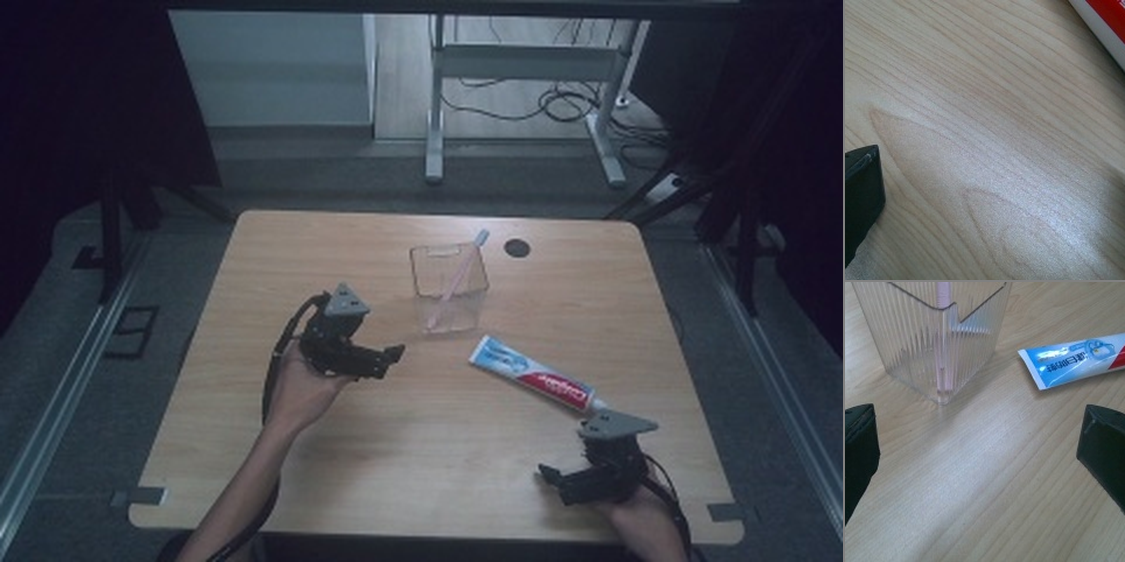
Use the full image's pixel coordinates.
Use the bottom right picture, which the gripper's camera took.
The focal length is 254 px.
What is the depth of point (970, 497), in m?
0.199
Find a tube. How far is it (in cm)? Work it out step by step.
Location: (1111, 353)
Endpoints: (1112, 335), (1118, 369)
Span in the image = sqrt((1118 - 1112)^2 + (369 - 335)^2) = 35 px
Physical span: about 3.8 cm
Depth = focal length * physical span / span in the image = 254 * 3.8 / 35 = 27.6 cm
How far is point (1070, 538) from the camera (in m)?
0.187
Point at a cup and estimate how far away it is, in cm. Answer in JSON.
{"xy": [931, 335], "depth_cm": 17.2}
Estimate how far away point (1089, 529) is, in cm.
19.0
